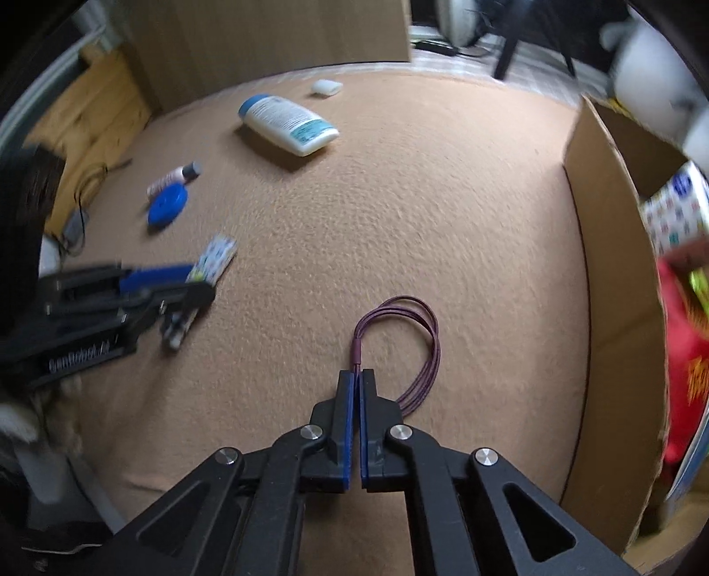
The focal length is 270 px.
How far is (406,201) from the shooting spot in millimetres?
154

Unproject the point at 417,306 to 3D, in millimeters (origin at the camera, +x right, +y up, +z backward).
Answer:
(30, 0, -132)

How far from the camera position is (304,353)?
136 mm

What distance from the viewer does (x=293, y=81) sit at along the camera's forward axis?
262 mm

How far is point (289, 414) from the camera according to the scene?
0.13 metres

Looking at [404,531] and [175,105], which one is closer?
[404,531]

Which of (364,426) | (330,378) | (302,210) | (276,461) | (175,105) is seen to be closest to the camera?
(276,461)

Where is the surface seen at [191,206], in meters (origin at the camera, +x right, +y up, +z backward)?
(-0.148, 0.090, -0.202)

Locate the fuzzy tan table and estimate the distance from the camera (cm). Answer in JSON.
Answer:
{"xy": [355, 212], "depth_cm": 15.9}

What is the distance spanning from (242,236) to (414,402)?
149mm

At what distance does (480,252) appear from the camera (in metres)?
0.13

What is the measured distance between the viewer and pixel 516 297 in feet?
0.40

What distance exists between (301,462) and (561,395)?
0.12m

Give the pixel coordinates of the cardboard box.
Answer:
(616,283)

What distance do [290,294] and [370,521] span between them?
12.7 centimetres

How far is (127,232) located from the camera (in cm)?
22.6

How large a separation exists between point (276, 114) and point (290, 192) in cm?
8.7

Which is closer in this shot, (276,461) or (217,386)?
(276,461)

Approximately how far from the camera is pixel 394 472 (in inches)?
2.57
